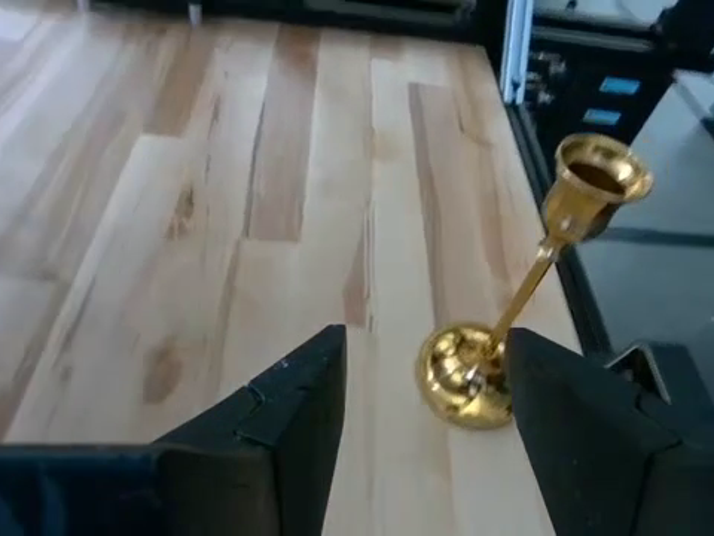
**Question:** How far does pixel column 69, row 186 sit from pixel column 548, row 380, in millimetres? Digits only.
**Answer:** 361

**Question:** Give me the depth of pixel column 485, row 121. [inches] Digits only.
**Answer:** 17.8

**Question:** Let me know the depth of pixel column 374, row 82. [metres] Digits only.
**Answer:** 0.472

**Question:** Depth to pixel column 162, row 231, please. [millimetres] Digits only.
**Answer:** 330

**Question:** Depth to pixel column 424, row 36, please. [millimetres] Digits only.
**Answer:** 538

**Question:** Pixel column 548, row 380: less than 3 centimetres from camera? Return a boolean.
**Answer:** false

